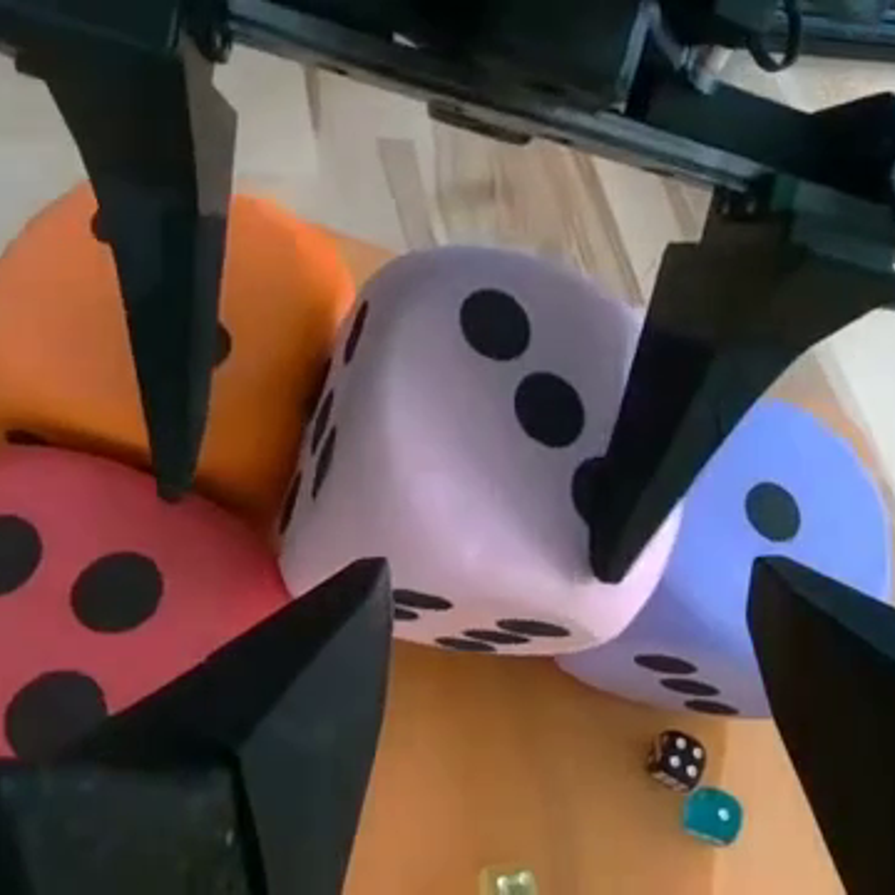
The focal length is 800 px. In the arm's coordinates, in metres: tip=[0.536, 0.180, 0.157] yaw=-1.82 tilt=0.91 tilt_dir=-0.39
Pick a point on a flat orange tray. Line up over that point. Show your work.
Flat orange tray: pixel (448, 749)
Where the gripper would land: (450, 764)
Gap right in the picture ~ -0.001 m
Gap up in the picture ~ 0.005 m
Picture right, in the arm's axes = (cos(yaw), sin(yaw)) = (cos(-1.82), sin(-1.82)) = (-0.247, -0.969)
Picture up, in the arm's axes = (-sin(yaw), cos(yaw)) = (0.969, -0.247)
Move = gap right * picture right + gap up * picture up = -0.001 * (-0.247, -0.969) + 0.005 * (0.969, -0.247) = (0.005, 0.000) m
Target = tip + move = (0.536, 0.180) + (0.005, 0.000) = (0.541, 0.180) m
Length of the move = sqrt(0.005**2 + 0.000**2) = 0.005 m
Already lined up (within 0.02 m)? 0.005 < 0.02, so yes
